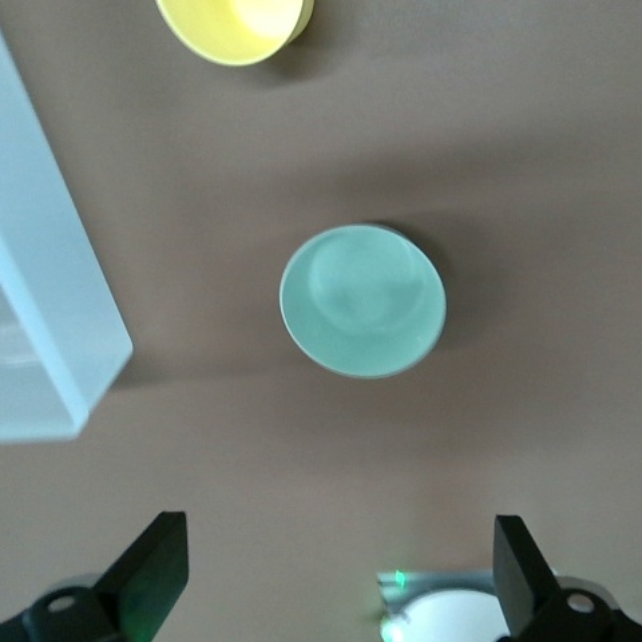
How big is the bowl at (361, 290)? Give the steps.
True span ~ 12.5 cm
Edges: (280, 301), (444, 301)
Span in the image = 444 - 280 = 164 px
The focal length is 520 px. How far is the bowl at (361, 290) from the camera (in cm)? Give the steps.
Distance = focal length * true span / span in the image = 520 * 12.5 / 164 = 39.6 cm
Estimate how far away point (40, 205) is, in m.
0.370
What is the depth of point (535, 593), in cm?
11.2
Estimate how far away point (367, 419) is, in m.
0.483
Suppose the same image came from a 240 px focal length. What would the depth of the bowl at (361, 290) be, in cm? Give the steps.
Distance = focal length * true span / span in the image = 240 * 12.5 / 164 = 18.3 cm
